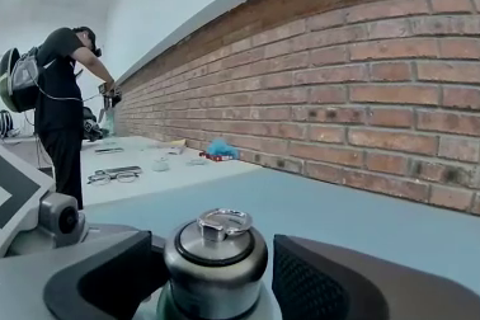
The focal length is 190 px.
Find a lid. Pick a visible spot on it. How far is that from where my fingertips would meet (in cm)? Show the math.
Where the fingertips would meet: pixel (202, 238), depth ≈ 10.7 cm
Lid: pixel (216, 239), depth ≈ 7.9 cm
Forward = object depth - fingertip depth = 7.9 - 10.7 = -2.8 cm
Right of the fingertips ≈ 0.8 cm
Down from the fingertips ≈ -1.3 cm
Distance = sqrt(forward^2 + right^2 + down^2) = sqrt((-2.8)^2 + 0.8^2 + (-1.3)^2) = 3.2 cm
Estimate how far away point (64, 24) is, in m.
2.679
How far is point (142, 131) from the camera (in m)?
1.875
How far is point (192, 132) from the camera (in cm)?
111.0
